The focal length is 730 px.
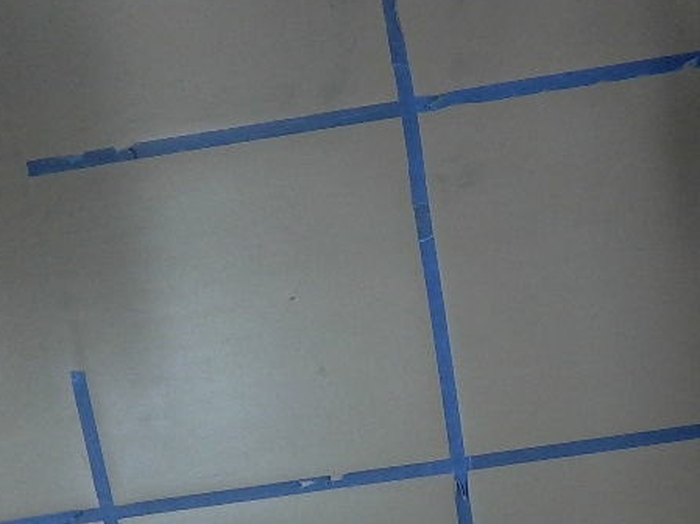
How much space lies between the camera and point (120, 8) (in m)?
0.476

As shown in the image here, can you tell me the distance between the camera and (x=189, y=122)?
47.9cm

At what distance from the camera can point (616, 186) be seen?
45.7cm

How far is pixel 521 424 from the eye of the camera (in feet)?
1.571

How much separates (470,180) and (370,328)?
0.117 meters

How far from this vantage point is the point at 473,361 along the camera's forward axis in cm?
47.7

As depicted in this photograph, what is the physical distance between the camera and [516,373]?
0.475 metres

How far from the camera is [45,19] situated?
0.481 metres

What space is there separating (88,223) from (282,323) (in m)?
0.143

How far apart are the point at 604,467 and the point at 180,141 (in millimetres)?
355

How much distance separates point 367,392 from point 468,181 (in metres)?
0.155

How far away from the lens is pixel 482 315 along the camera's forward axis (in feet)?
1.554

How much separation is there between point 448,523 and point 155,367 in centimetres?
22.7

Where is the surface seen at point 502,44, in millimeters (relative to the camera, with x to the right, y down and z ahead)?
(96, -136, 456)

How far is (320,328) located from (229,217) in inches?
3.67

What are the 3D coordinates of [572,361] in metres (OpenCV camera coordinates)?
(0.148, 0.066, 0.471)

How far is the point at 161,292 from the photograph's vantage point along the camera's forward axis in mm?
492

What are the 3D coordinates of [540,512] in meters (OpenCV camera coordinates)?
(0.131, 0.172, 0.483)

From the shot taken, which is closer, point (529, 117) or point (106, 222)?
point (529, 117)

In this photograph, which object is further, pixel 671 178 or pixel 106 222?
pixel 106 222
